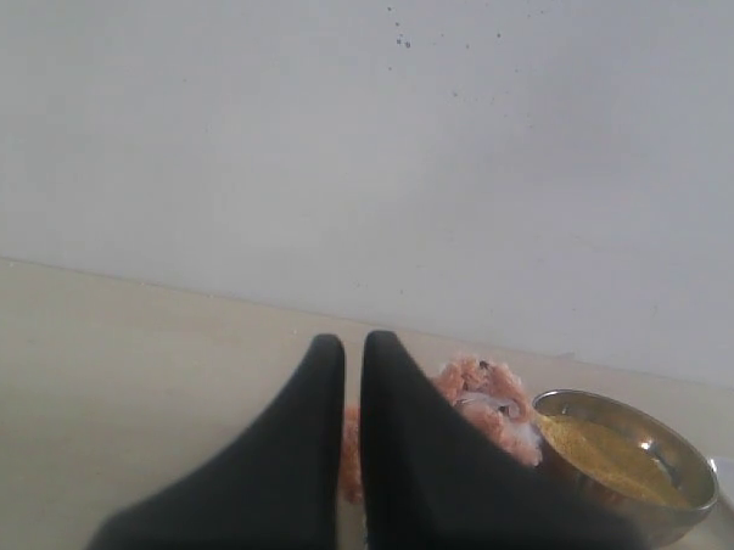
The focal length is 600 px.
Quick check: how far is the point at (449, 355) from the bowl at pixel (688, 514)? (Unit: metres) It comes to 0.320 metres.
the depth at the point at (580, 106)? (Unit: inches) Maybe 24.7 inches.
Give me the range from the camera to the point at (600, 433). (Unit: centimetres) Maybe 52.9 centimetres.
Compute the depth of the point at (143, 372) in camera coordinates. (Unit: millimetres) 542 millimetres from the camera.
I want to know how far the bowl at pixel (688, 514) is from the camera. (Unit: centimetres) I'd estimate 42.1 centimetres.
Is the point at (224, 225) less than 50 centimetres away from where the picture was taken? No.
